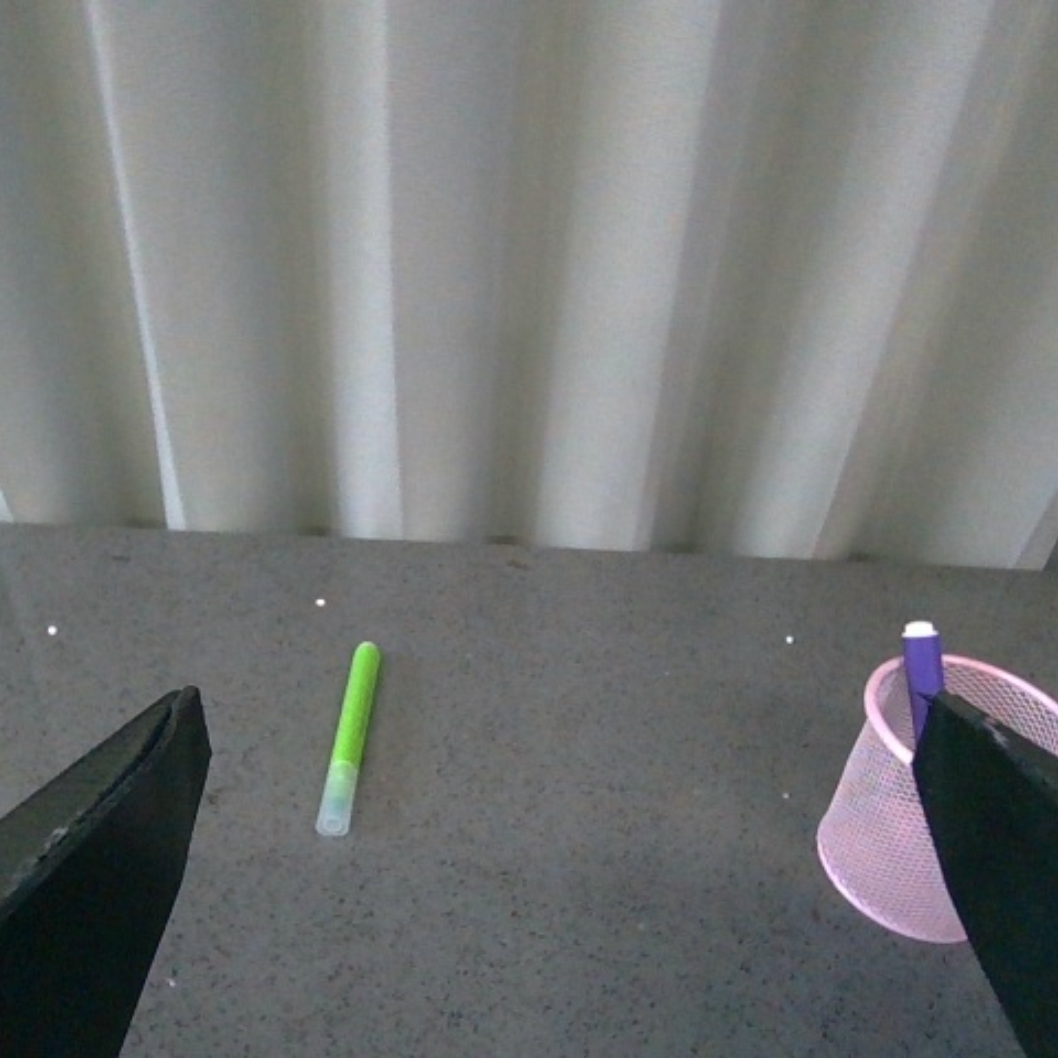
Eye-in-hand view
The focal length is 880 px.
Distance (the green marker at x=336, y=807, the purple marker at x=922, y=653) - 28.1 cm
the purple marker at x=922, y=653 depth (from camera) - 38.2 cm
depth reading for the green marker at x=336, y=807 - 43.4 cm
